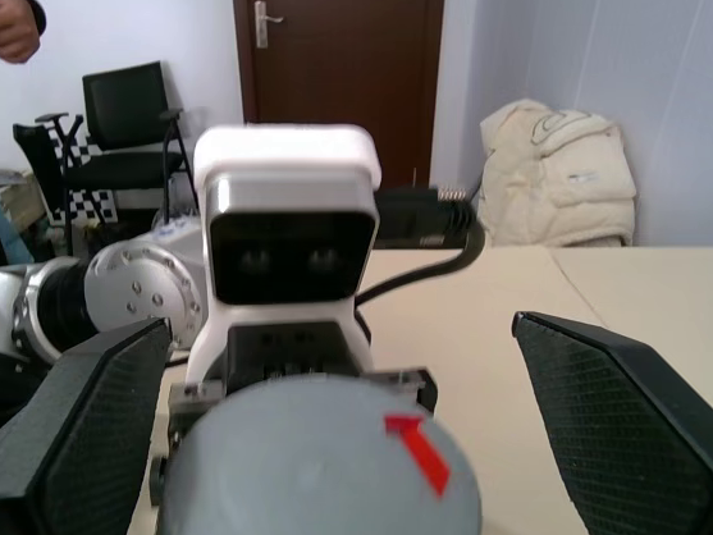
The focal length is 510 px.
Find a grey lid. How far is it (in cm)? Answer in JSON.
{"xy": [292, 501], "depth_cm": 7.1}
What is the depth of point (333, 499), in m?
0.071
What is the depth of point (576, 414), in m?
0.081
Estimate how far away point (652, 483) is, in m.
0.065
